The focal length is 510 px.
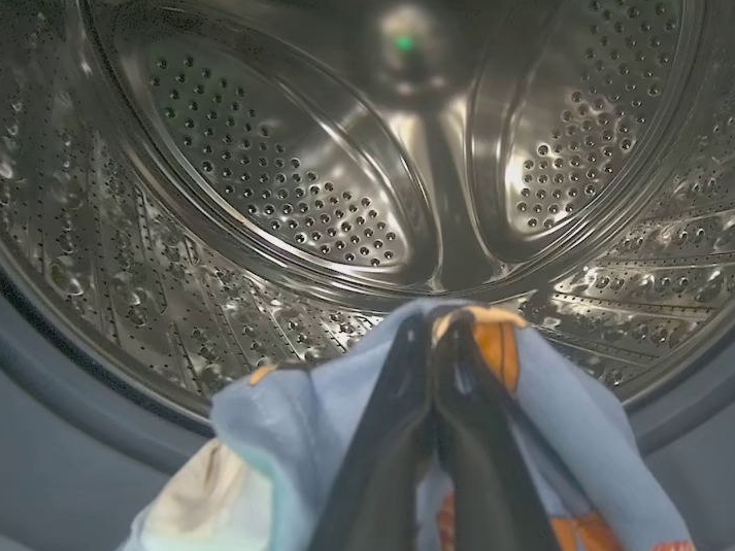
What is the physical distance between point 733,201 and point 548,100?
161mm

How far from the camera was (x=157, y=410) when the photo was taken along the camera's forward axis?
23.2 centimetres

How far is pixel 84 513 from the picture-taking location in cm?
17.8

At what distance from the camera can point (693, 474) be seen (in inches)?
7.11

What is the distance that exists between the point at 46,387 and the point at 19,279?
0.039 metres

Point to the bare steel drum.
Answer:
(284, 167)

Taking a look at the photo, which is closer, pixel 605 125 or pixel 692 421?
pixel 692 421

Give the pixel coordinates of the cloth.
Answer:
(592, 454)

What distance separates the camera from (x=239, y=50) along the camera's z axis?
0.384 meters

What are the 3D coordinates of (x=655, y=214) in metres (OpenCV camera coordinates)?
(0.245, -0.051, 0.405)

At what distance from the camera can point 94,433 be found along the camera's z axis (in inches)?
7.91

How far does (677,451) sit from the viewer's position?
19.1 centimetres

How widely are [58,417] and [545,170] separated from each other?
0.385 meters

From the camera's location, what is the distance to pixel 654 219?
0.402m

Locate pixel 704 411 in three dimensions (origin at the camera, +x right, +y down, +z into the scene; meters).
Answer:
(0.135, 0.056, 0.191)

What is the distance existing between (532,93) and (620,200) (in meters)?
0.134

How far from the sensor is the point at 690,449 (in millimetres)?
188

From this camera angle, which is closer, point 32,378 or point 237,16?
point 32,378
